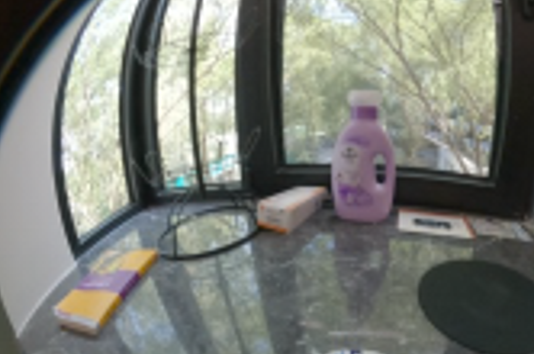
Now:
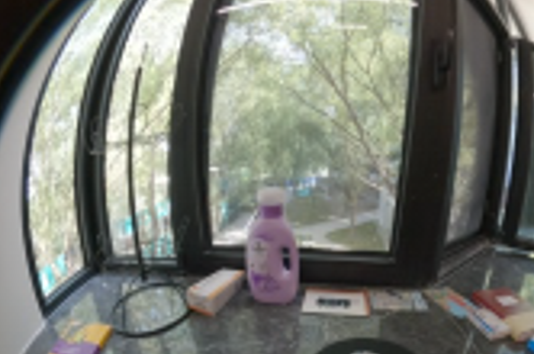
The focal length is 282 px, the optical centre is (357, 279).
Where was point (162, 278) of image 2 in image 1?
[224, 202]
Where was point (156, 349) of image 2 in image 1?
[213, 270]
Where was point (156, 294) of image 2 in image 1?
[215, 217]
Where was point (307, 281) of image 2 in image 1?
[398, 203]
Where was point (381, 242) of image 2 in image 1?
[479, 166]
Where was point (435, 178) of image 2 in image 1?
out of view
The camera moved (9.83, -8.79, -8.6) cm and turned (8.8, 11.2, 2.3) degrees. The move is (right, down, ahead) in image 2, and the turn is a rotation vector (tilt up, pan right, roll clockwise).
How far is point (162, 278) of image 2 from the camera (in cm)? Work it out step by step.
In image 1: (224, 202)
Lens distortion: too large to triangulate
Depth by eye ≈ 72.9 cm
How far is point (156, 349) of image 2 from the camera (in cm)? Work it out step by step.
In image 1: (213, 270)
Lens distortion: too large to triangulate
Depth by eye ≈ 45.8 cm
